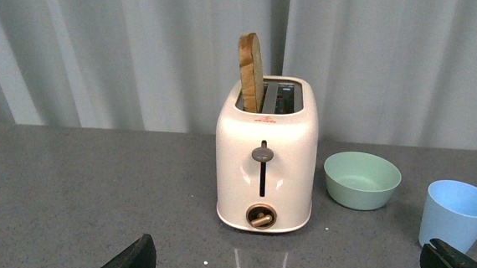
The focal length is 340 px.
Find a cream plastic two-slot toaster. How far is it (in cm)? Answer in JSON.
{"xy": [266, 150], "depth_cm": 36.9}
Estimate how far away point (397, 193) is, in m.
0.56
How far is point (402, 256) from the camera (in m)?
0.43
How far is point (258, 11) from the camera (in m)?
0.58
